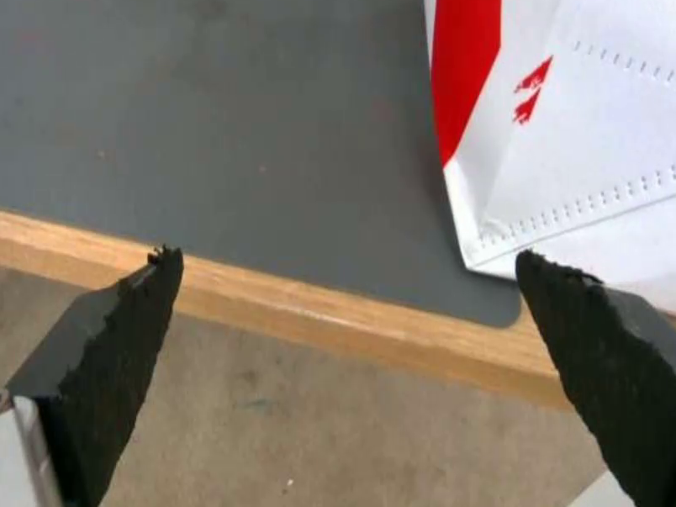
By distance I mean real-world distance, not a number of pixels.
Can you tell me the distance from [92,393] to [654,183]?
216mm

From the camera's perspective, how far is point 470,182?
0.215 m

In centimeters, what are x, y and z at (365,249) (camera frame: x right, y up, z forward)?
(1.6, 0.2, 24.7)

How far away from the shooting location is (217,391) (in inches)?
37.08

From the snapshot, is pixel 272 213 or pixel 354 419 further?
pixel 354 419

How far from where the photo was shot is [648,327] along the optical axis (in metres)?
0.091

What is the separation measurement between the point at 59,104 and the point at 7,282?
3.274ft

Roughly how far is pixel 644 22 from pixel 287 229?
17.8 centimetres

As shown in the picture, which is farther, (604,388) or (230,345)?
(230,345)

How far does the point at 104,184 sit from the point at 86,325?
185mm

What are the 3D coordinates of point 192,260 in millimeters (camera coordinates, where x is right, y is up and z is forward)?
(-81, -3, 225)

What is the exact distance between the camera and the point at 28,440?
6.7 centimetres

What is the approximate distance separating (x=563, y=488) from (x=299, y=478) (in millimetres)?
623

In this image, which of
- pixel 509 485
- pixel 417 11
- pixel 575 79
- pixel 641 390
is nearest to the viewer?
pixel 641 390

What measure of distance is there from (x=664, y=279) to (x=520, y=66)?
112 millimetres

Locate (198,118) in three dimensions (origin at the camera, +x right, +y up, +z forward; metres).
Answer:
(-0.099, 0.071, 0.286)

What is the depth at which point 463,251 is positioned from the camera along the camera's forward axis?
0.226 meters

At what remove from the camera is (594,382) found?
0.098 metres

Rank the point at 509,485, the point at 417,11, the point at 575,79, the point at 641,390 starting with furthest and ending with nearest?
the point at 509,485 → the point at 417,11 → the point at 575,79 → the point at 641,390

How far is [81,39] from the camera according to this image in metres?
0.312

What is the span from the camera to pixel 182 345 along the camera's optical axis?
0.984 metres

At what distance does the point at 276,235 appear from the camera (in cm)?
24.4

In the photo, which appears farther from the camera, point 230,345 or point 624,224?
point 230,345
